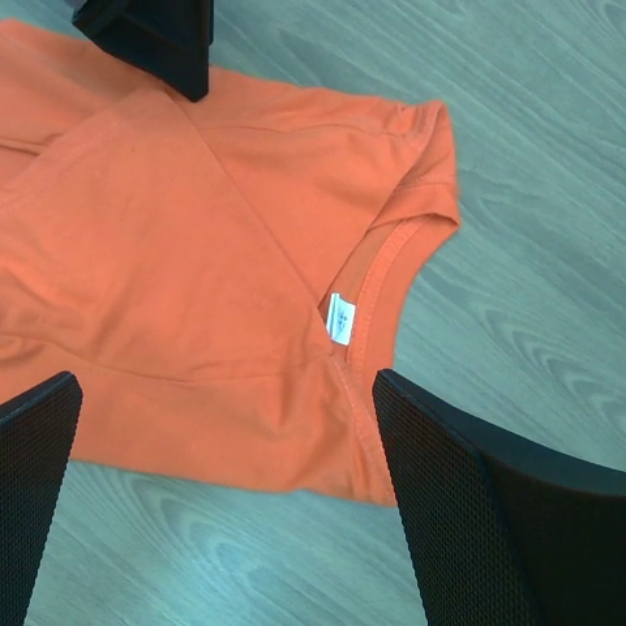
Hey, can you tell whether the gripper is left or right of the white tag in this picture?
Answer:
left
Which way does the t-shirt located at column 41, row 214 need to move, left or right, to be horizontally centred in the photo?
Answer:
right
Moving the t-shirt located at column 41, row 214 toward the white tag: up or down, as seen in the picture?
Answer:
down
